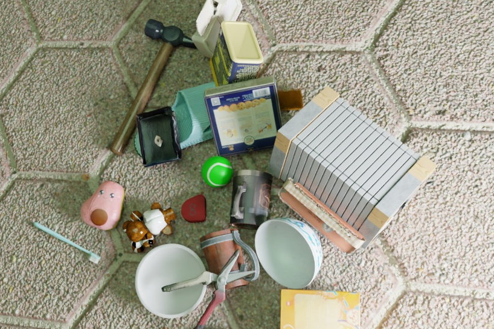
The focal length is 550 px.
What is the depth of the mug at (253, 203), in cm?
110.6
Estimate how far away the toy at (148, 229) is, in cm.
116.7
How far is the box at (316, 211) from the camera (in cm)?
103.8
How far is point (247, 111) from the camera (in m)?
1.11
